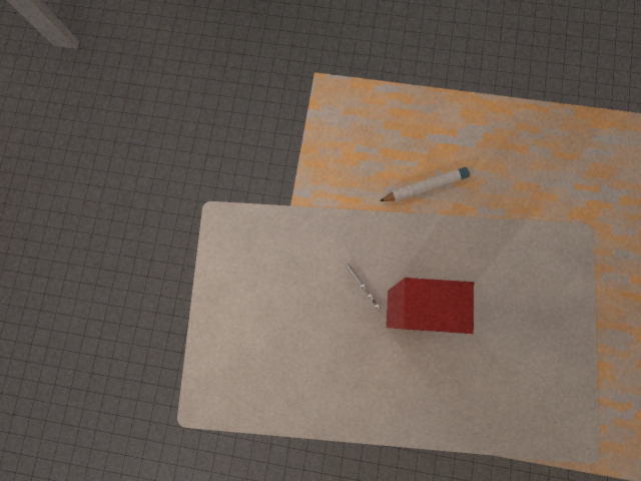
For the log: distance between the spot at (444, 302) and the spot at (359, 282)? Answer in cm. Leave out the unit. 21.1
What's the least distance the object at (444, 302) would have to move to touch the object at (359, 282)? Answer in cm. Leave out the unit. 1.0
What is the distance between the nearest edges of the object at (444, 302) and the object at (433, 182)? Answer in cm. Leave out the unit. 13.2
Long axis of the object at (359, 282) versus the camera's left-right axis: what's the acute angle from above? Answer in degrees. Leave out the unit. 55
